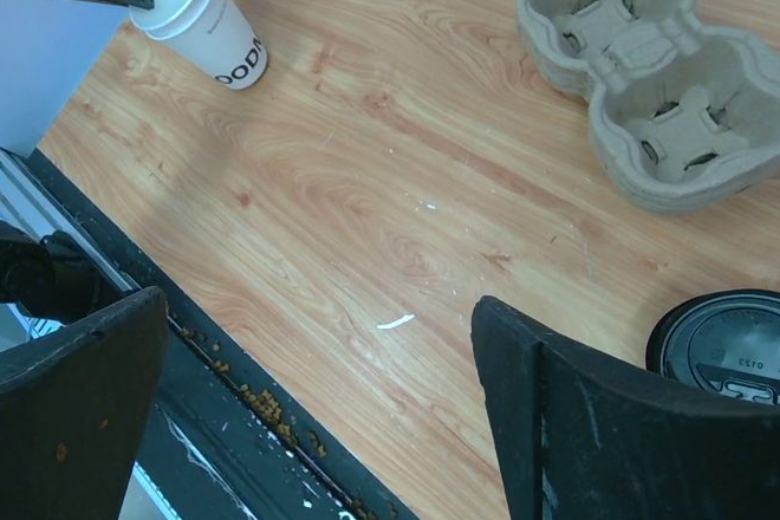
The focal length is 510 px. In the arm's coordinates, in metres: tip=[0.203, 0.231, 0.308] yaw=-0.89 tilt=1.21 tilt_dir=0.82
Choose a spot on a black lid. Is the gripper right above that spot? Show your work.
Black lid: pixel (746, 343)
Where the gripper would land: (466, 365)
Offset right in the picture ≈ 0.168 m
Offset up in the picture ≈ 0.002 m
Picture right, in the arm's axes = (cos(yaw), sin(yaw)) = (cos(-0.89), sin(-0.89)) = (0.629, -0.777)
Picture up, in the arm's axes = (-sin(yaw), cos(yaw)) = (0.777, 0.629)
Move = offset right * picture right + offset up * picture up = 0.168 * (0.629, -0.777) + 0.002 * (0.777, 0.629) = (0.107, -0.129) m
New position = tip + move = (0.203, 0.231) + (0.107, -0.129) = (0.310, 0.102) m
Distance to move = sqrt(0.107^2 + (-0.129)^2) = 0.168 m
Lined up (within 0.02 m)? 0.168 >= 0.02, so no
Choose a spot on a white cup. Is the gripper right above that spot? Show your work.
White cup: pixel (195, 20)
Where the gripper would land: (466, 365)
Offset right in the picture ≈ -0.205 m
Offset up in the picture ≈ 0.309 m
Picture right, in the arm's axes = (cos(yaw), sin(yaw)) = (cos(-0.89), sin(-0.89)) = (0.629, -0.777)
Picture up, in the arm's axes = (-sin(yaw), cos(yaw)) = (0.777, 0.629)
Move = offset right * picture right + offset up * picture up = -0.205 * (0.629, -0.777) + 0.309 * (0.777, 0.629) = (0.111, 0.354) m
New position = tip + move = (0.203, 0.231) + (0.111, 0.354) = (0.314, 0.585) m
Distance to move = sqrt(0.111^2 + 0.354^2) = 0.371 m
Lined up (within 0.02 m)? 0.371 >= 0.02, so no
